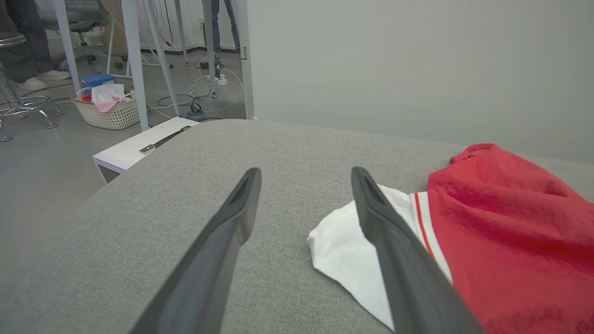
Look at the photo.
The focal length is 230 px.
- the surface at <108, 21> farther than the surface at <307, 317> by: 182.7 centimeters.
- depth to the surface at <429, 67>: 56.1 centimeters.
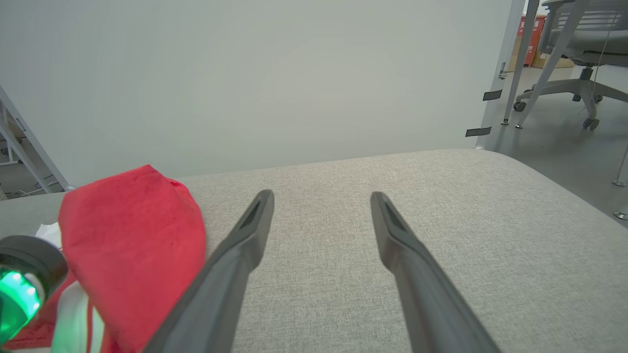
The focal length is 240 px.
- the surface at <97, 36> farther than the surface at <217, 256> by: 41.3 centimeters.
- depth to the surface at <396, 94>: 57.1 centimeters.
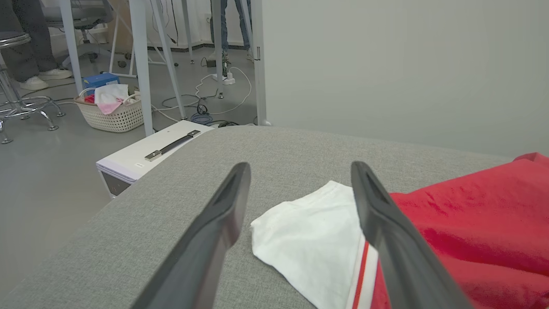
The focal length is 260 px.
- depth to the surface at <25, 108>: 132.7 centimeters.
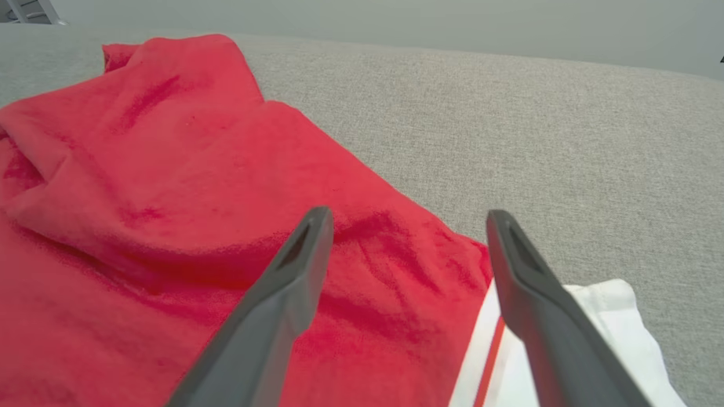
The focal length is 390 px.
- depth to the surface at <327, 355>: 16.7 centimeters.
